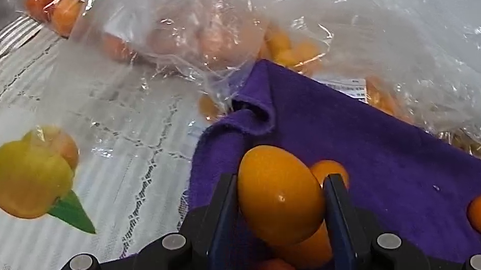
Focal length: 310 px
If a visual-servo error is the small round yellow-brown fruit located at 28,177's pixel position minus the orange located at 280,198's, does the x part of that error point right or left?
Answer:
left
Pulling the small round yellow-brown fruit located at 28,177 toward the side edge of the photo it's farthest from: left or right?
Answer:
right
